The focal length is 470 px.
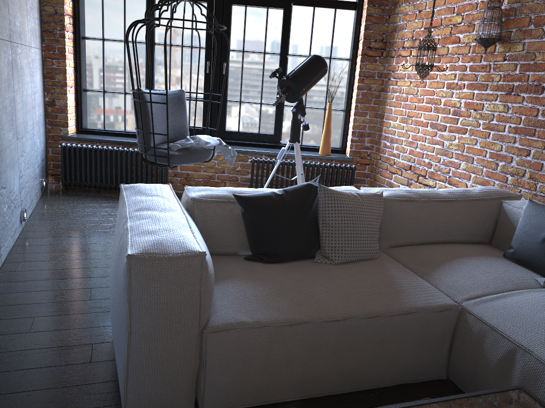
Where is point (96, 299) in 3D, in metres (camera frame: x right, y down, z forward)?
(-0.96, 0.51, 2.56)

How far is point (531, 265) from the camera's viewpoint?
236cm

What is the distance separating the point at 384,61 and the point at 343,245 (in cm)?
300

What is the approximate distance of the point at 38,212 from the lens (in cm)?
397

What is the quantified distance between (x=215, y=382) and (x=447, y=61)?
318 cm

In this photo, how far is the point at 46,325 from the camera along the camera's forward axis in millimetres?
2273

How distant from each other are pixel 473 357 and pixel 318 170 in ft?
9.76

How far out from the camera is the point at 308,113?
137 ft

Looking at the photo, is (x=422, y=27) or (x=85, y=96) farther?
(x=85, y=96)

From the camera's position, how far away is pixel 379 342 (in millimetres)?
1898

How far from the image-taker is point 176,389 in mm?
1670

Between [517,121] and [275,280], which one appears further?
[517,121]

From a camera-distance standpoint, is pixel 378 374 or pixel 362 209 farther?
pixel 362 209

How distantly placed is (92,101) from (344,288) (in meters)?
41.5

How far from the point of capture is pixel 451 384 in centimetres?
206

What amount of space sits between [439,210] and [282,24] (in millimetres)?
2954

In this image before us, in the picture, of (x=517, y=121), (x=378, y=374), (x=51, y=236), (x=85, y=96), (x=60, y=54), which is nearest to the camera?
(x=378, y=374)

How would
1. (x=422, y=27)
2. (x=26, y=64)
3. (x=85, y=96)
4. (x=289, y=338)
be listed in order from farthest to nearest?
(x=85, y=96)
(x=422, y=27)
(x=26, y=64)
(x=289, y=338)

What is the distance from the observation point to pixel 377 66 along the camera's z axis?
4675 millimetres

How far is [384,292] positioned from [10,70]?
2827mm

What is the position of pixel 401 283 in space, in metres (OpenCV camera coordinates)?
(0.58, 0.35, 2.12)

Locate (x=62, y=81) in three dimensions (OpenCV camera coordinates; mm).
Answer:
(-2092, -1253, 4702)

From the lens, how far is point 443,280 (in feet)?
7.32
